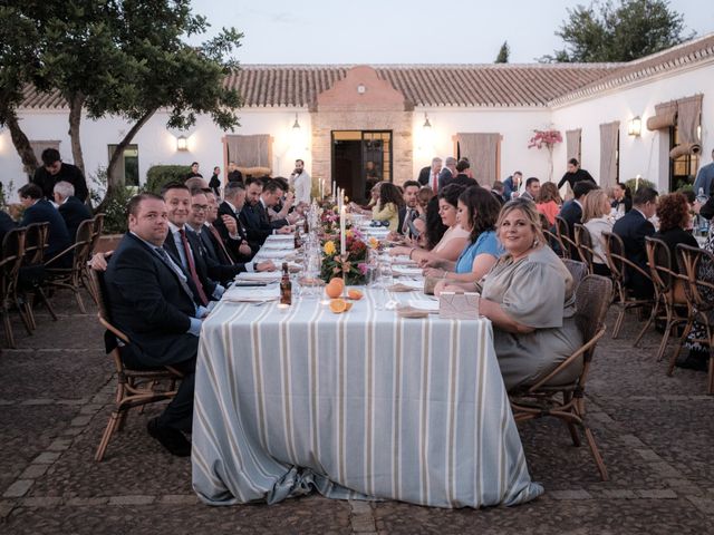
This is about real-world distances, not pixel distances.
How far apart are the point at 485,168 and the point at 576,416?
19.8 metres

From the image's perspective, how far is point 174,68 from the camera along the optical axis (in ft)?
34.1

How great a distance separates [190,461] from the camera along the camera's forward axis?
3836 millimetres

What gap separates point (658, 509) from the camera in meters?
3.25

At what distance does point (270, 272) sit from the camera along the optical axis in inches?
201

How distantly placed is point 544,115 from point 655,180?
7.44 meters

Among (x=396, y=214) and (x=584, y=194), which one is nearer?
(x=584, y=194)

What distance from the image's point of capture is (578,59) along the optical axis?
40875 millimetres

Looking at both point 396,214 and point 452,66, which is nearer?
point 396,214

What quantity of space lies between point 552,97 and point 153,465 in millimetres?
21141

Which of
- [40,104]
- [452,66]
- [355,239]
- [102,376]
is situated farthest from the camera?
[452,66]

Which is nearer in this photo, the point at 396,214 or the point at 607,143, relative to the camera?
the point at 396,214

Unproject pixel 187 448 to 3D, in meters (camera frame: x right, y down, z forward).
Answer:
(-0.77, 0.83, 3.90)

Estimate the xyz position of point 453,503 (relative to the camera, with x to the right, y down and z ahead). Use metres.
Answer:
(0.37, 0.90, 3.24)

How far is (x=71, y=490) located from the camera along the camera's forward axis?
11.5 ft

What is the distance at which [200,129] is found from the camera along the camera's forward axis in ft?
75.6

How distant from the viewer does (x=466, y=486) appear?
324 centimetres

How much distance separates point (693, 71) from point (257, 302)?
13.2m

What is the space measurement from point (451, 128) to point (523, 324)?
2014cm

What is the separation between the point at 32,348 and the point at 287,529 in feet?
13.0

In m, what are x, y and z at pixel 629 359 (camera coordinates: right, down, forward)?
(1.89, 0.64, 5.91)

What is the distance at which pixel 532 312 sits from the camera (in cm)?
349

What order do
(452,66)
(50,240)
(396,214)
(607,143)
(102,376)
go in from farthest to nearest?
1. (452,66)
2. (607,143)
3. (396,214)
4. (50,240)
5. (102,376)
